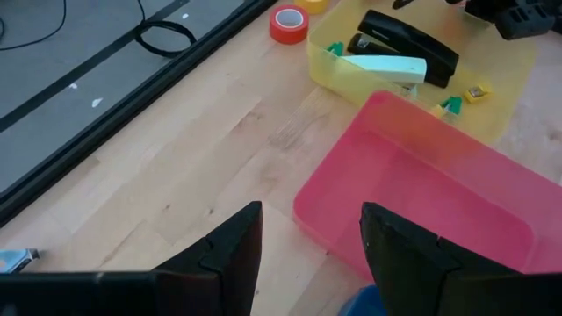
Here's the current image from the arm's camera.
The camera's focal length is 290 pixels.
If only the black stapler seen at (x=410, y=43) can move, must it move right to line up with the gripper? Answer yes or no. no
With the red roll as the goal, is the required motion of the black stapler to the left or to the right in the image? left
